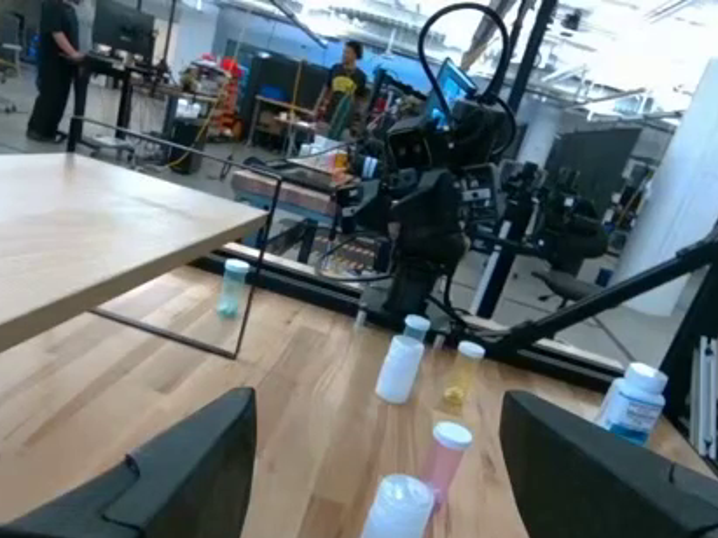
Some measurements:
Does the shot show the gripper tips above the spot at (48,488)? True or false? True.
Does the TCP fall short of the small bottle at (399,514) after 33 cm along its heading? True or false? false
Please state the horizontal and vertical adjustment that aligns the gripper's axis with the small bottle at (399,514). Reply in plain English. 2.2 cm to the right and 15.0 cm down to line up with the small bottle at (399,514).
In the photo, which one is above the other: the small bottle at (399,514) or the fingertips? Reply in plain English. The fingertips appear above the small bottle at (399,514) in the photo.
